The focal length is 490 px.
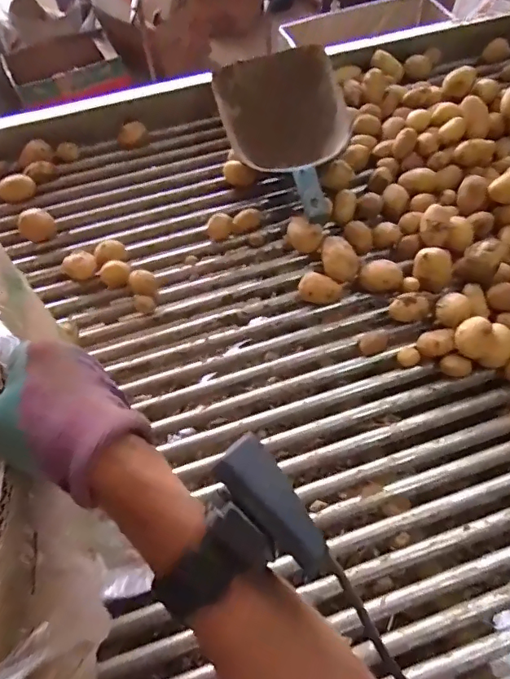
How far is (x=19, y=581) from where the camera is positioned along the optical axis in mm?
259

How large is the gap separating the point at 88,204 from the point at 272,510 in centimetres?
65.9

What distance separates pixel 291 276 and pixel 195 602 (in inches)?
19.88

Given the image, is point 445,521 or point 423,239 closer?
point 445,521

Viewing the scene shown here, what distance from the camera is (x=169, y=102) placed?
885 mm

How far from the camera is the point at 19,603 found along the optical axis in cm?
25.4

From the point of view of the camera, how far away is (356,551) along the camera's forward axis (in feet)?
1.619

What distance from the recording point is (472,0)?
1373 mm

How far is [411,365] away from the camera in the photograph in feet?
1.957

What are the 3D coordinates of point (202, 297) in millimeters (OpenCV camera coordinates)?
(-72, -57, 672)

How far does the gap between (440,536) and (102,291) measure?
20.50 inches

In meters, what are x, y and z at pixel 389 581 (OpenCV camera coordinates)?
(0.132, 0.237, 0.481)

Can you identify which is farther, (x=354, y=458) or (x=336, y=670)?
(x=354, y=458)

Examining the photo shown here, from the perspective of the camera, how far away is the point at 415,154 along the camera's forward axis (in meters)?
0.748

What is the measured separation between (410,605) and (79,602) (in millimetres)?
334

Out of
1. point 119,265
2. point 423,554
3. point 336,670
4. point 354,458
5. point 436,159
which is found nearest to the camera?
point 336,670

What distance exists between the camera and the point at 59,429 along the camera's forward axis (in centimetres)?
24.7

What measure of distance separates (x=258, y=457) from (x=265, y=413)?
0.319 metres

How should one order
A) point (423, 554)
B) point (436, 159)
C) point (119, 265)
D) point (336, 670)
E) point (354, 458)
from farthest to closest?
1. point (436, 159)
2. point (119, 265)
3. point (354, 458)
4. point (423, 554)
5. point (336, 670)

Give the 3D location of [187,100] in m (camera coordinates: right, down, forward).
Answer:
(-0.122, -0.434, 0.891)

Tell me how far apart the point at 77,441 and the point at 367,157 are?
669 millimetres

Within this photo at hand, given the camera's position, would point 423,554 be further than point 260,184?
No

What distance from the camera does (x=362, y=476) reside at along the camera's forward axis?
1.767ft
